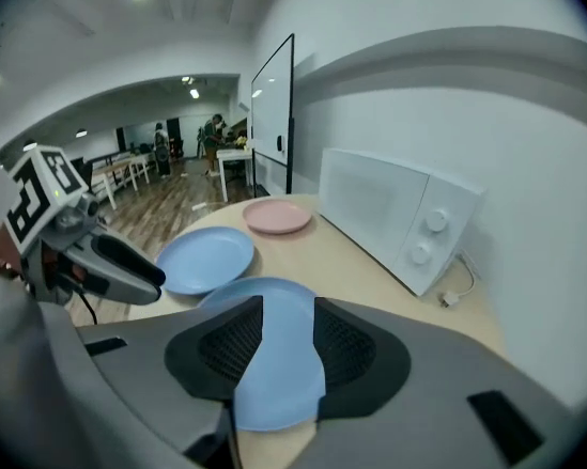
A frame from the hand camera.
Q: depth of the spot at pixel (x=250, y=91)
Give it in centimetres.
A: approximately 204.7cm
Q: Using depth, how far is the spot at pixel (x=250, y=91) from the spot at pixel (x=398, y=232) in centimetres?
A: approximately 308.5cm
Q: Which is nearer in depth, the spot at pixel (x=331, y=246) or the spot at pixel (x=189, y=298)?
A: the spot at pixel (x=189, y=298)
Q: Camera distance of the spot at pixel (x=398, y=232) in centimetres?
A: approximately 32.9cm
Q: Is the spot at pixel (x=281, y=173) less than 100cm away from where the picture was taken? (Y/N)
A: N
